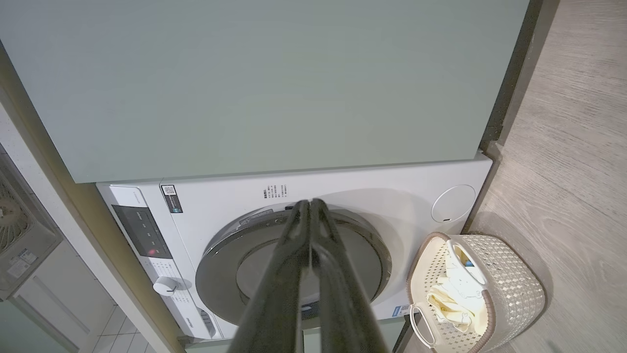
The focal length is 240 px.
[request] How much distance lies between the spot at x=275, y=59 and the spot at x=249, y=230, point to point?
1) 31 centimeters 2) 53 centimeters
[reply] 1
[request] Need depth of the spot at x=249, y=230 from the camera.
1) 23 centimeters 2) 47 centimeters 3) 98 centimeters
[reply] 2
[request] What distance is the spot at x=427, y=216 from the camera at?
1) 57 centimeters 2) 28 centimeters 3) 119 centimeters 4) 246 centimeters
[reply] 1
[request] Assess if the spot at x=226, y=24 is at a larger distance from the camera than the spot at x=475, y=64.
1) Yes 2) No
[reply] 2
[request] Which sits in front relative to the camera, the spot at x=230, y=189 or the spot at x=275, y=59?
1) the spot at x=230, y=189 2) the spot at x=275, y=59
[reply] 2
